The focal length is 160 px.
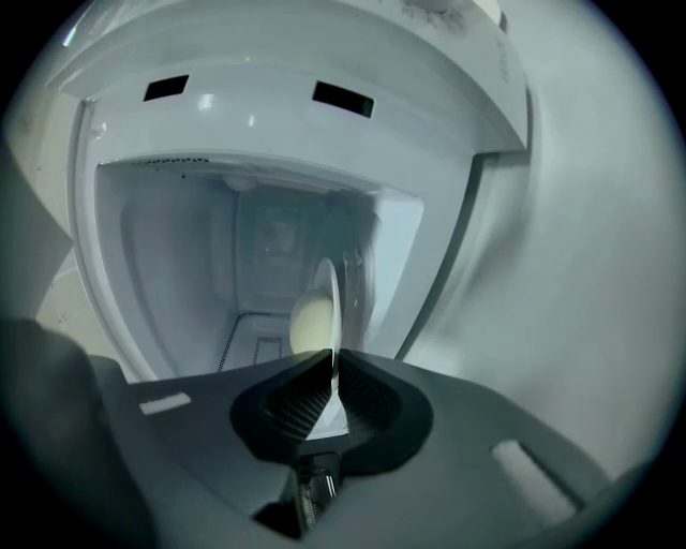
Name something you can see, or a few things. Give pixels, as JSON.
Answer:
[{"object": "round white plate", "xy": [330, 306]}, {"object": "pale rounded food", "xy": [308, 321]}]

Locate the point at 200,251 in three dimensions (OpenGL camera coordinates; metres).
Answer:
(-0.227, 0.032, -0.212)

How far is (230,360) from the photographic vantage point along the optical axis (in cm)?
24.2

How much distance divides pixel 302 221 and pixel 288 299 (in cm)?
18.6

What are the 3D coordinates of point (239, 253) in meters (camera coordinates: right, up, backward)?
(-0.215, 0.037, -0.307)

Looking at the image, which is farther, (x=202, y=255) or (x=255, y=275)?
(x=255, y=275)

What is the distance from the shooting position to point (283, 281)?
0.354 meters

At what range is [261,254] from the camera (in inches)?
12.73

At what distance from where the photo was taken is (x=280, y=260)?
1.112 ft

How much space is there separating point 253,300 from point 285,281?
0.096 meters

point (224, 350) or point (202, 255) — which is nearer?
point (202, 255)

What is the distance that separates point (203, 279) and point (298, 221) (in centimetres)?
20.9

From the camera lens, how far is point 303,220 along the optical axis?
1.046 ft

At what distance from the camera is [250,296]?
35.0 cm

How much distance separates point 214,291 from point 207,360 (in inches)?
5.11

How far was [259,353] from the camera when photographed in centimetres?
29.0

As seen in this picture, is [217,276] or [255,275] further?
[255,275]

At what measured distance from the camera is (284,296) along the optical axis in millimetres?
369
